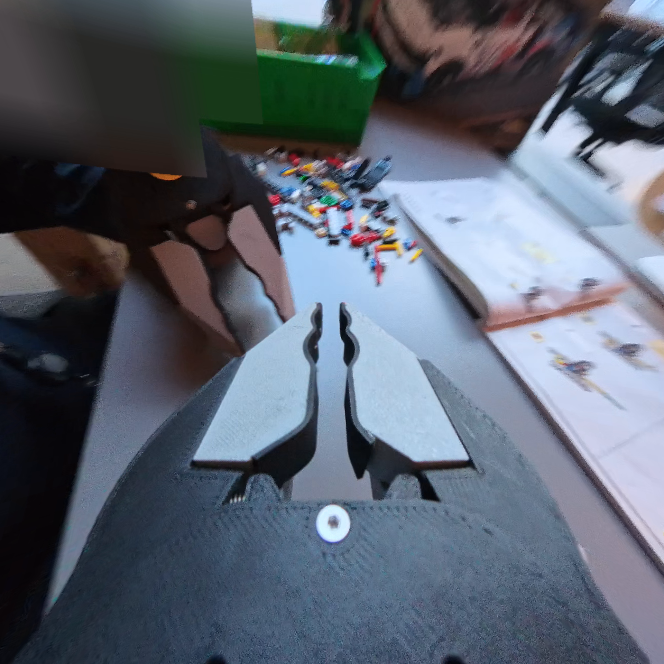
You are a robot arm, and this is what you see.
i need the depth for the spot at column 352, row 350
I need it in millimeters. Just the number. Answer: 104
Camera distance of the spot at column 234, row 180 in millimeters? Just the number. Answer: 189
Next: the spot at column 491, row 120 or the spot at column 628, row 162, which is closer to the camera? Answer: spot at column 491, row 120
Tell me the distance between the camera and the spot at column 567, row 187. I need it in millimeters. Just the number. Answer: 488
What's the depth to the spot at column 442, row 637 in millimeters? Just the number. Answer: 38
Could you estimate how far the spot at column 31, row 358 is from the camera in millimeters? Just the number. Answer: 230
